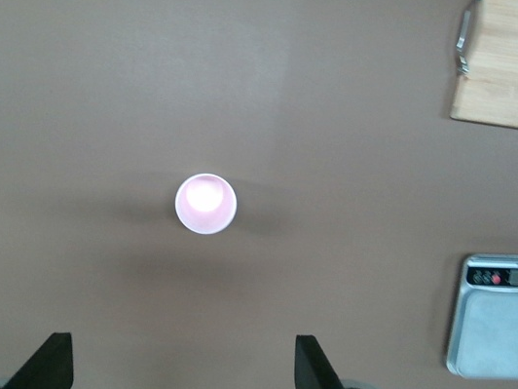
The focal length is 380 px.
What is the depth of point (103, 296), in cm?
56.9
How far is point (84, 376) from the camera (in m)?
0.593
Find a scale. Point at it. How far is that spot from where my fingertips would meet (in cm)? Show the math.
Where the fingertips would meet: at (185, 343), depth: about 16.4 cm
Scale: at (482, 351), depth: about 59.4 cm
Forward = object depth - fingertip depth = 59.4 - 16.4 = 43.0 cm
Right of the fingertips: about 44.4 cm
Down from the fingertips: about 17.8 cm
Distance = sqrt(forward^2 + right^2 + down^2) = sqrt(43.0^2 + 44.4^2 + 17.8^2) = 64.3 cm
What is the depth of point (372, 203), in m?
0.564
